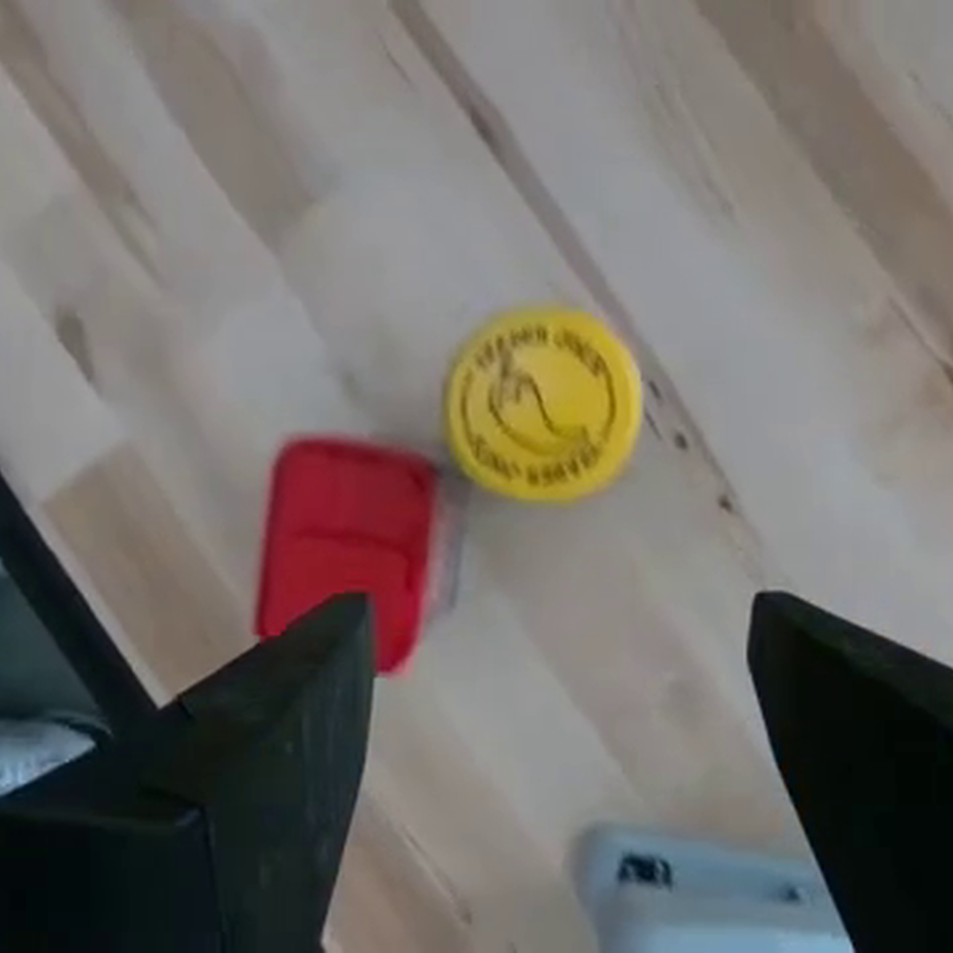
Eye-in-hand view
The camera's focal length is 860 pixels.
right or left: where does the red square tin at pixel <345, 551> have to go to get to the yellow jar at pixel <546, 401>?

right

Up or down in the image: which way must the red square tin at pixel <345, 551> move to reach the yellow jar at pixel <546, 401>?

up

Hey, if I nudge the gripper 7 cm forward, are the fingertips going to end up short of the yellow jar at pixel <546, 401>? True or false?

True

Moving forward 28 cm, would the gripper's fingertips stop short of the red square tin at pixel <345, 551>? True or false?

False

